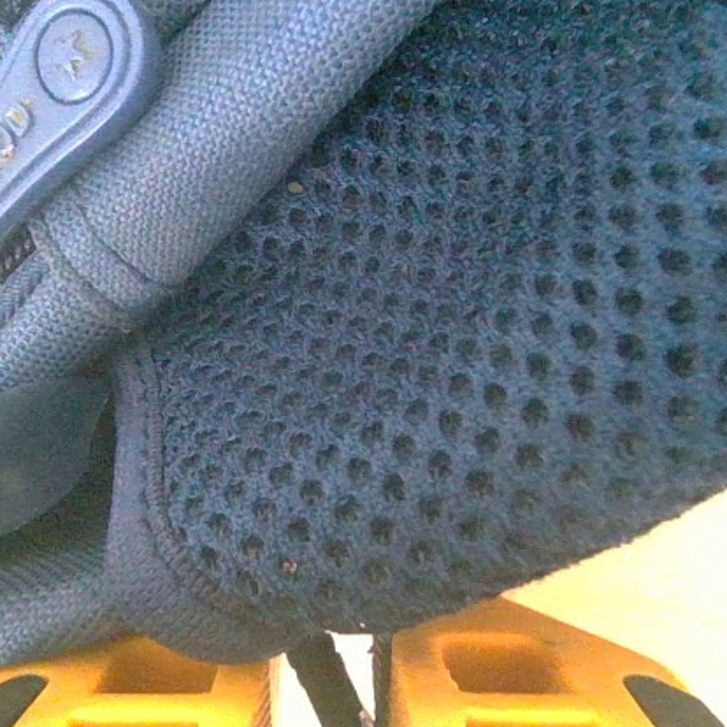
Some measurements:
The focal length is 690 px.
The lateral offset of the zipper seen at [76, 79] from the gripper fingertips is 2.4 cm to the left.
